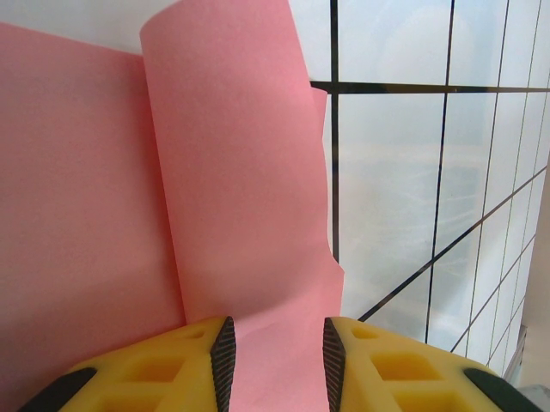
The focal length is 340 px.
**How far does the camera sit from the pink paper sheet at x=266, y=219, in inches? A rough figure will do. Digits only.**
4

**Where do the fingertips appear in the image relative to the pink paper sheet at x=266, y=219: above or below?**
below

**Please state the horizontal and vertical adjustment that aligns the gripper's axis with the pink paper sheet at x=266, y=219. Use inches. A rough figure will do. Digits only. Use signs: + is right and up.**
(+0, +1)

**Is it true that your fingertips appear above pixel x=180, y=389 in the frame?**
yes

